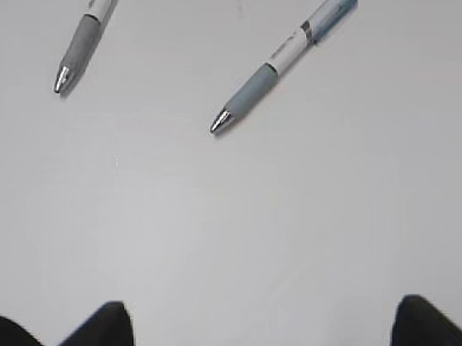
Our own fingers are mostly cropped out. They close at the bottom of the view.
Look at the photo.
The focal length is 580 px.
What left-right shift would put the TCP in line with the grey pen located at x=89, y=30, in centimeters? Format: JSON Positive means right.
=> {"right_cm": -10.3}
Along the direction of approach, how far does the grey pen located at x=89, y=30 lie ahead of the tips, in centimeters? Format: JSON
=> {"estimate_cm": 27.9}
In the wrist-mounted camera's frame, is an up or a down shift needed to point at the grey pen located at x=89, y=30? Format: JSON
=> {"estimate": "up"}
